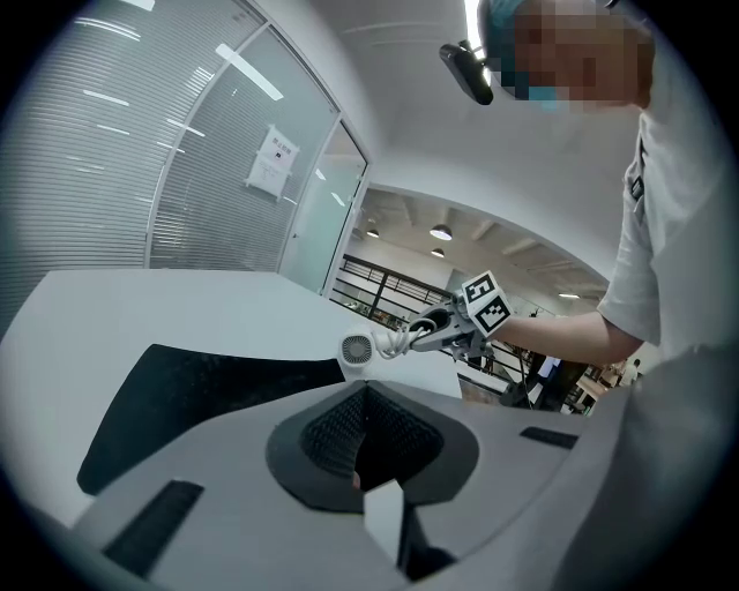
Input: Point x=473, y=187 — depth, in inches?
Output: 72 inches.
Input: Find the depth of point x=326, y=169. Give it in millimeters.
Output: 1574 millimeters.
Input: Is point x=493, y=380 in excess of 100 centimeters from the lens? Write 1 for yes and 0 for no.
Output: 1
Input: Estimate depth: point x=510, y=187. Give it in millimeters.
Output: 1650 millimeters.
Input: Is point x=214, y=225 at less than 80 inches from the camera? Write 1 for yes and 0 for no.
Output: 1
